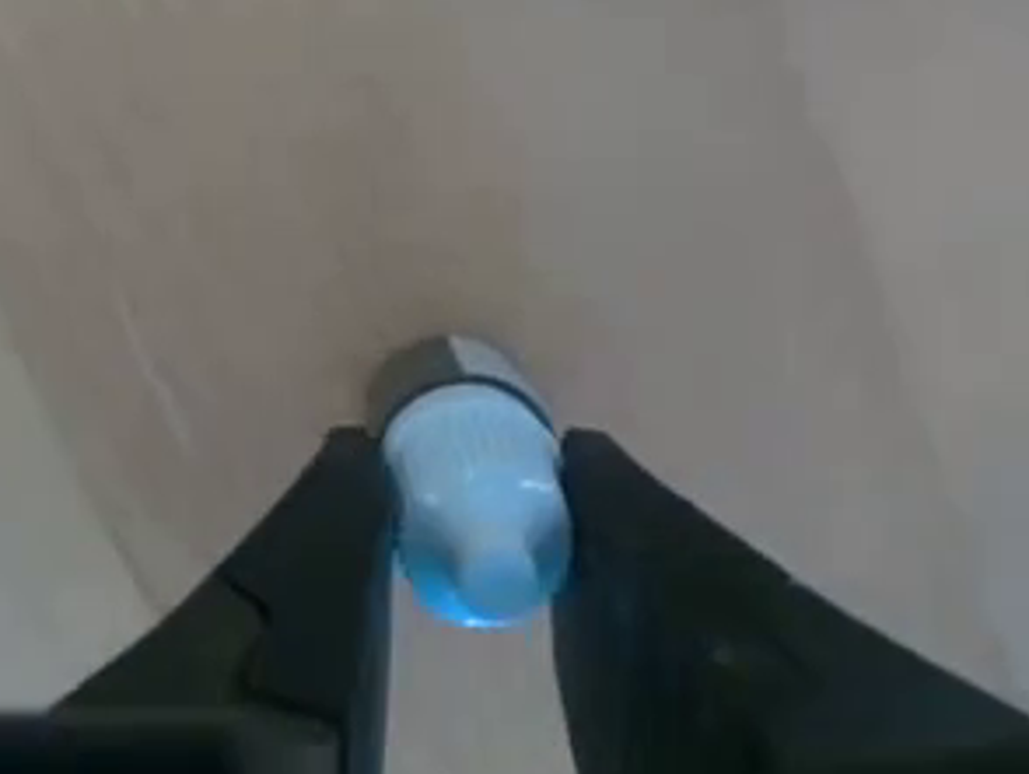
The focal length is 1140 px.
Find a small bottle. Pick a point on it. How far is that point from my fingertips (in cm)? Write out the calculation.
Where the fingertips would meet: at (459, 495), depth ≈ 10.9 cm
Small bottle: at (470, 446), depth ≈ 9.4 cm
Forward = object depth - fingertip depth = 9.4 - 10.9 = -1.5 cm
Right of the fingertips ≈ 0.0 cm
Down from the fingertips ≈ -0.7 cm
Straight-line distance = √(forward² + right² + down²) = √((-1.5)² + 0.0² + (-0.7)²) = 1.7 cm
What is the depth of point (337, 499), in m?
0.088
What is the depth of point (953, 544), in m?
0.134
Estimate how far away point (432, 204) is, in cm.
12.5
